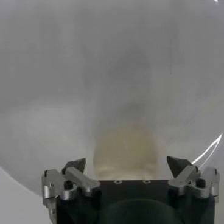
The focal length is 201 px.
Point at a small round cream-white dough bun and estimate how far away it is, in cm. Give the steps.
Position in the image: (126, 152)
Endpoints: (94, 153), (156, 151)
Size in the image = sqrt((156 - 94)**2 + (153 - 151)**2) = 62 px
True size ~ 7.9 cm
Depth = focal length * true size / size in the image = 201 * 7.9 / 62 = 25.6 cm
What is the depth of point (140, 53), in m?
0.234
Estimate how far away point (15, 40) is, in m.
0.205
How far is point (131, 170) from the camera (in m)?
0.255
